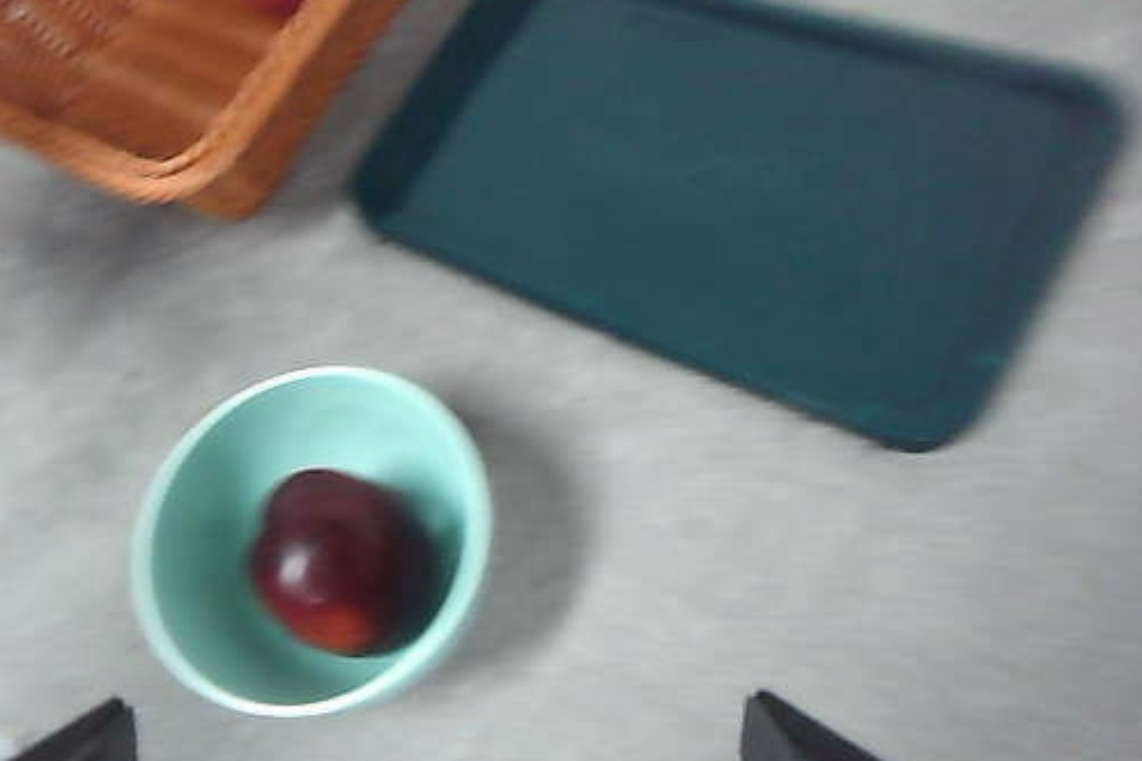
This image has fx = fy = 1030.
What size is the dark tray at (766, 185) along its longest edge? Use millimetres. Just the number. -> 272
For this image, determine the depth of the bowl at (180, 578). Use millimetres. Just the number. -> 353
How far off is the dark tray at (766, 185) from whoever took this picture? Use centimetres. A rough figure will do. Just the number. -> 40
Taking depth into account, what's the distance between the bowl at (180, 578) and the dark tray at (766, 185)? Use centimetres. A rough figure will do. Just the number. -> 26
